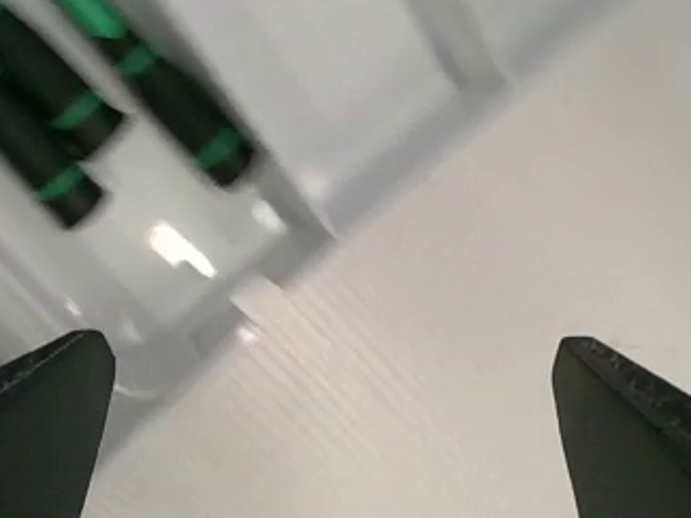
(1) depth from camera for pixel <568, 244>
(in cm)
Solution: The camera sees pixel <568, 244> at a depth of 34.7 cm.
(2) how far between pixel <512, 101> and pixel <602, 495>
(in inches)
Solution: The Euclidean distance from pixel <512, 101> to pixel <602, 495> measures 8.6 in.
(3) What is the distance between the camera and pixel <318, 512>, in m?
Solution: The estimated depth of pixel <318, 512> from the camera is 0.328 m.
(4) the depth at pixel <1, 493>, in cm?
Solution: The depth of pixel <1, 493> is 10.7 cm.
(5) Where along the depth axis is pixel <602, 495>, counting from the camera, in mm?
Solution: The distance from the camera to pixel <602, 495> is 122 mm.
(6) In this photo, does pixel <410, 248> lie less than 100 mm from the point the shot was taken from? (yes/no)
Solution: No
